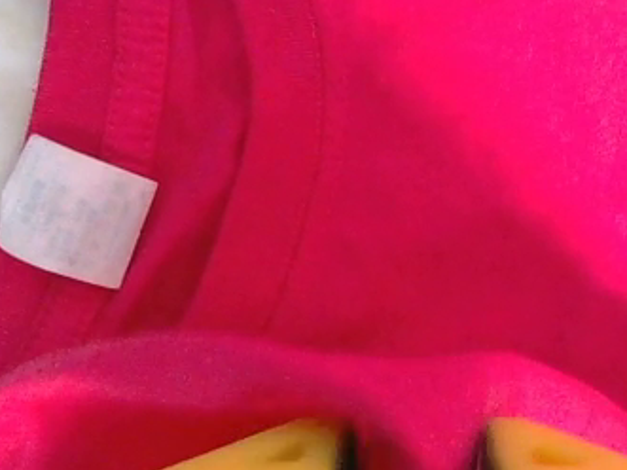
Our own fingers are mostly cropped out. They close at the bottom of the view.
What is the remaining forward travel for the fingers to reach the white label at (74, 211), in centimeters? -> 7 centimeters along the approach axis.
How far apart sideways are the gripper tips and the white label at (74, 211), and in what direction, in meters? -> Best guess: 0.07 meters to the left.
